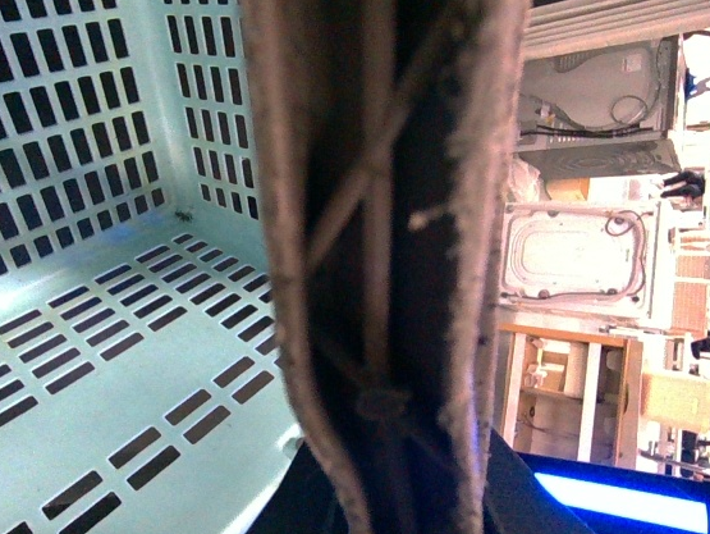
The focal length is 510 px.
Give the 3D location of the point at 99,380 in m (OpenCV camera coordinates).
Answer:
(-0.131, 0.058, 0.257)

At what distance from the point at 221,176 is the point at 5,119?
0.396 ft

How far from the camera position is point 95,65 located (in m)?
0.283

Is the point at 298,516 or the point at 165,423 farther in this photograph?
the point at 165,423

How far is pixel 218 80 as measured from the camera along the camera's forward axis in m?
0.293

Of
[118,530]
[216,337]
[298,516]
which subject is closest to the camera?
[298,516]

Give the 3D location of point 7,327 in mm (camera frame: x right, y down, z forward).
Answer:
(-201, 35, 286)

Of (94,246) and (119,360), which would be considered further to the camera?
(94,246)

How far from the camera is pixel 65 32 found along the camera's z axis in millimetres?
266

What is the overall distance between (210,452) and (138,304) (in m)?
0.119

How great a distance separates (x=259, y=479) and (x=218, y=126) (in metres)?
0.206

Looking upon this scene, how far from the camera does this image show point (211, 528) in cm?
20.2

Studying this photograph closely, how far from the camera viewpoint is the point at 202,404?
0.247 metres

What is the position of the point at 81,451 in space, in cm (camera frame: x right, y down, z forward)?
(-12.3, 8.3, 22.4)

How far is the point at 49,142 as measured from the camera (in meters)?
0.281

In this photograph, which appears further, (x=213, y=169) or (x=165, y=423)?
(x=213, y=169)

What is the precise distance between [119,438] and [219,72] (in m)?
0.201

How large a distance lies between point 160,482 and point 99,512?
2.6cm

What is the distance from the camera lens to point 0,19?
245 mm

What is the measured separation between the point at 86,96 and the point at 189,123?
6.1 centimetres

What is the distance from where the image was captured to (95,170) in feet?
1.008

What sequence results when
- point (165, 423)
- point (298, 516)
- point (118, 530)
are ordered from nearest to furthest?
1. point (298, 516)
2. point (118, 530)
3. point (165, 423)

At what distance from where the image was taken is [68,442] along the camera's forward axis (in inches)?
8.94
